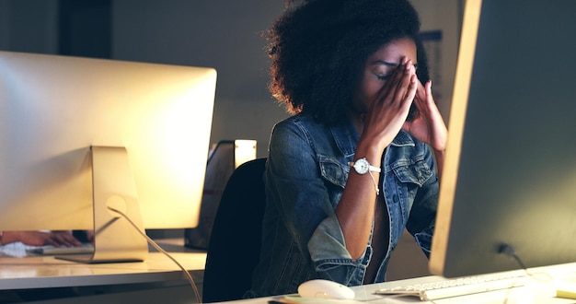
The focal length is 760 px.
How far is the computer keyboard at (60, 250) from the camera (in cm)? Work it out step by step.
Edges: (26, 253), (94, 248)
Physical size ≈ 18.3 cm
Apparent size = sqrt((94 - 26)^2 + (253 - 248)^2) = 68 px
Depth = focal length * physical size / apparent size = 760 * 18.3 / 68 = 204.5 cm
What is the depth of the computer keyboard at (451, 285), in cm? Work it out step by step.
Edges: (378, 293), (523, 273)
Physical size ≈ 22.3 cm
Apparent size = sqrt((523 - 378)^2 + (293 - 273)^2) = 146 px
Depth = focal length * physical size / apparent size = 760 * 22.3 / 146 = 116.1 cm
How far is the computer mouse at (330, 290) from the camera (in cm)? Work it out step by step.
Edges: (297, 288), (353, 291)
Physical size ≈ 7.9 cm
Apparent size = sqrt((353 - 297)^2 + (291 - 288)^2) = 56 px
Depth = focal length * physical size / apparent size = 760 * 7.9 / 56 = 107.2 cm
